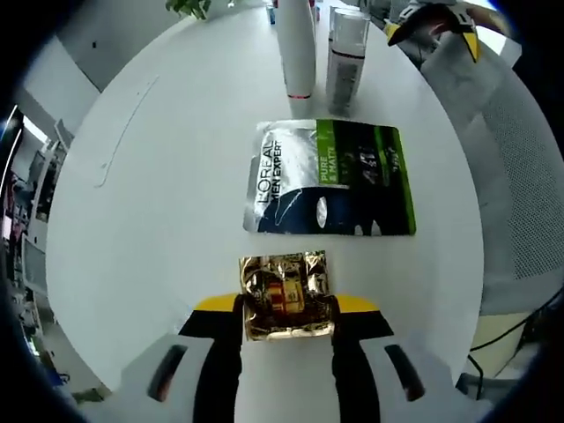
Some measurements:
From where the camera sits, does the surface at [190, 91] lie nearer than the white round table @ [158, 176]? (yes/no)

No.

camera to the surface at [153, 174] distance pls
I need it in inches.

7.5 in.

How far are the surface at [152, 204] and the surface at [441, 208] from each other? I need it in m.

0.327 m.

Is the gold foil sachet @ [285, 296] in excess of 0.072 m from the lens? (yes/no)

Yes.

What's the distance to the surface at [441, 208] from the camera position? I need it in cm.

14.8 cm.

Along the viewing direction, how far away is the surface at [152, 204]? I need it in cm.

18.0 cm.

